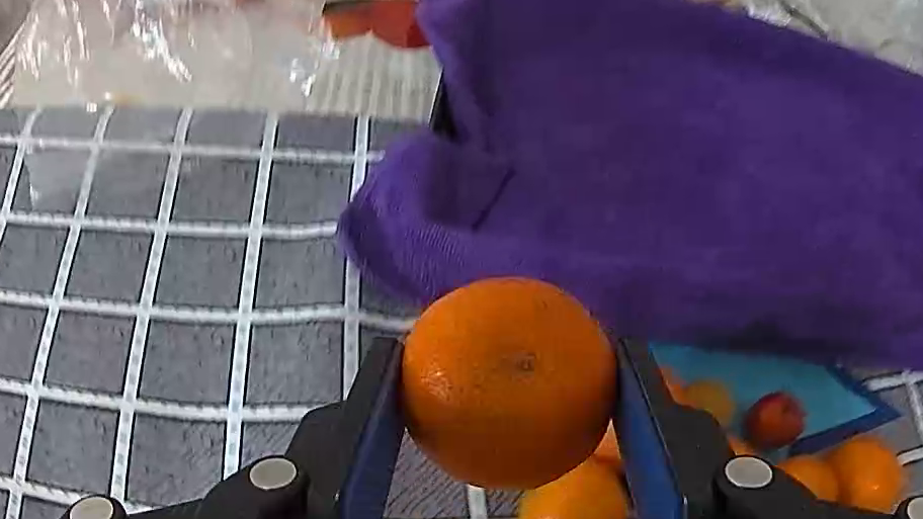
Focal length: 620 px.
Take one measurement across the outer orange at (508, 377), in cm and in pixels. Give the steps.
Physical span ≈ 3.8 cm
Edge pixels: (508, 278), (508, 488)
Span in pixels = 488 - 278 = 210 px
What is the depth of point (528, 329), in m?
0.11
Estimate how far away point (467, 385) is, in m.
0.10
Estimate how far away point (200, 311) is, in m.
0.20
